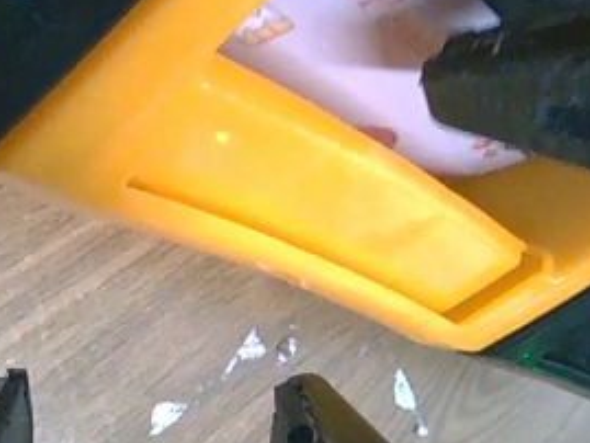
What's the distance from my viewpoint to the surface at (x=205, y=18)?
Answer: Around 8.8 centimetres.
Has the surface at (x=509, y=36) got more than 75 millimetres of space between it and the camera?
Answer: Yes.
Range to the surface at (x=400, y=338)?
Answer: It's roughly 22.4 centimetres from the lens.
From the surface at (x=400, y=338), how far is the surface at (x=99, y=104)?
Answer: About 14.5 centimetres, straight-line.
